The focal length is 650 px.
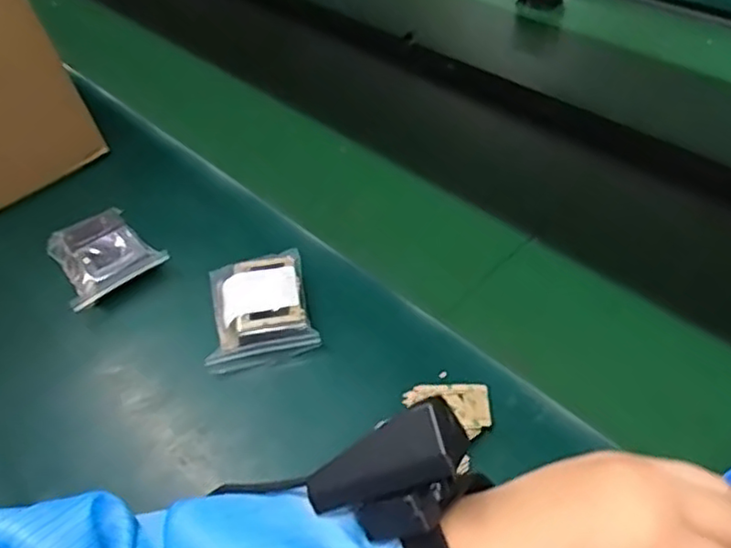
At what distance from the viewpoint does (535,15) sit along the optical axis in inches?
37.02

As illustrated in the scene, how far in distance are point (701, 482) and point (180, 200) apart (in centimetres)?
56.3

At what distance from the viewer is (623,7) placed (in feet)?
2.90

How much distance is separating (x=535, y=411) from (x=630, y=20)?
66.1cm

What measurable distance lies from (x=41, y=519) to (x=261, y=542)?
105 millimetres

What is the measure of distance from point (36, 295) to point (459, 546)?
522mm

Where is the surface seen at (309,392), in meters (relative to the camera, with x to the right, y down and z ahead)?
(-0.043, 0.093, 0.514)

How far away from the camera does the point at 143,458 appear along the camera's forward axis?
495mm

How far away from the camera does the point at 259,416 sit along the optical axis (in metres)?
0.51

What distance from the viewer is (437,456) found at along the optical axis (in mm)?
263

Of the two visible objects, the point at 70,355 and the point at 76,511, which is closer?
the point at 76,511

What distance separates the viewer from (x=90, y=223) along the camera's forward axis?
65.0 cm

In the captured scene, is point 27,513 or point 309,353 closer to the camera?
point 27,513

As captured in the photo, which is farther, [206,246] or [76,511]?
[206,246]

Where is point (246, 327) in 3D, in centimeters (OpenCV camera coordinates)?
(-9.5, 4.3, 53.2)

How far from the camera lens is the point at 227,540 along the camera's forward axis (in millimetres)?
303

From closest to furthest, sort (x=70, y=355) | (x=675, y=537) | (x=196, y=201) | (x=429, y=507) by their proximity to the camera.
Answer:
(x=675, y=537) < (x=429, y=507) < (x=70, y=355) < (x=196, y=201)

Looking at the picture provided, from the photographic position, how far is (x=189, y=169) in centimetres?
69.6

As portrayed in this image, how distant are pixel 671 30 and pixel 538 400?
0.64 metres

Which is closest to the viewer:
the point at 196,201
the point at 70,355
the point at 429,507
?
the point at 429,507

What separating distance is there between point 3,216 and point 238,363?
38.3cm

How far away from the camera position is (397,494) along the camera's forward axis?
267 mm

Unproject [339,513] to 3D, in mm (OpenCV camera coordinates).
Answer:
(-11, 106, 288)
